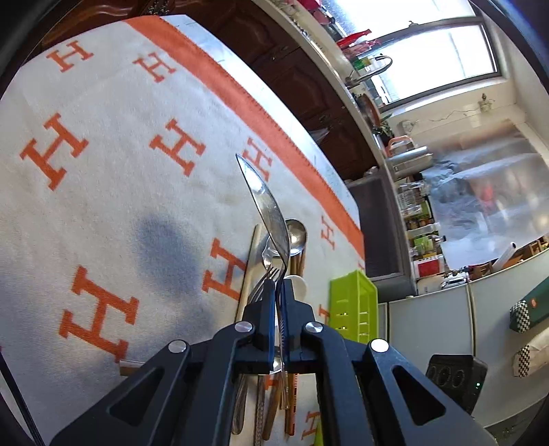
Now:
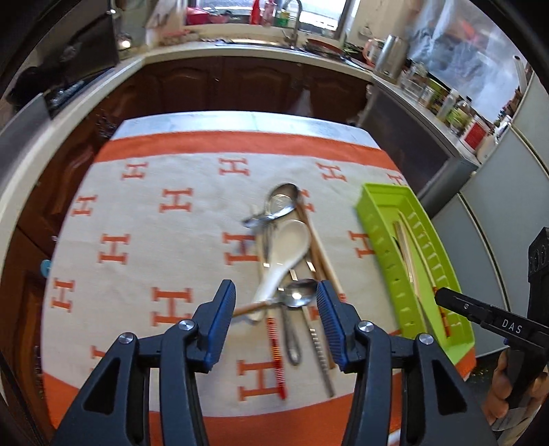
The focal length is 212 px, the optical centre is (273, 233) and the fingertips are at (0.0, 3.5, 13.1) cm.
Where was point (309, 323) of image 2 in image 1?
[260, 395]
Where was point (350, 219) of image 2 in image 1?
[324, 292]
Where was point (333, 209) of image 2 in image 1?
[316, 273]
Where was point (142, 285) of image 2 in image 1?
[62, 250]
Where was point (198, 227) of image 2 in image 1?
[187, 208]
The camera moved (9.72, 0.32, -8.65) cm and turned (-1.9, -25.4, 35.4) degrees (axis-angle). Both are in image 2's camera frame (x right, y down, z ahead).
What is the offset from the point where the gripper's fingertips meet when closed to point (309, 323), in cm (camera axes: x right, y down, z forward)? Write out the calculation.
In image 1: (260, 395)
Lens distortion: too large to triangulate
Depth by eye ≈ 21.6 cm
Right of the camera ≈ 4.0 cm
Down from the camera ≈ 10.0 cm
Offset = (right, down, depth) - fingertips = (4.0, 10.0, 21.6) - (0.0, 3.5, 13.1) = (4.0, 6.5, 8.5) cm
Between the fingers? no
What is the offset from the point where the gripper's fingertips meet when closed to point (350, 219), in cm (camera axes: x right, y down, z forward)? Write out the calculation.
In image 1: (324, 292)
Lens distortion: small
Without the rotation = (324, 292) rotated by (1.9, 25.4, -35.4) degrees = (470, 215)
Parallax in x = 470 - 350 = 120 px
Pixels from centre = 470 - 273 = 197 px
Depth = (focal length × move right - pixels from centre × move ahead) / parallax = (212 × 9.72 - 197 × (-8.65)) / 120 = (2060.64 - (-1704.05)) / 120 = 3764.69 / 120 = 31.4 cm
Right of the camera ≈ 11.9 cm
Down from the camera ≈ -2.1 cm
Offset = (right, down, depth) - fingertips = (11.9, -2.1, 31.4) - (0.0, 3.5, 13.1) = (11.9, -5.6, 18.3) cm
Between the fingers? no
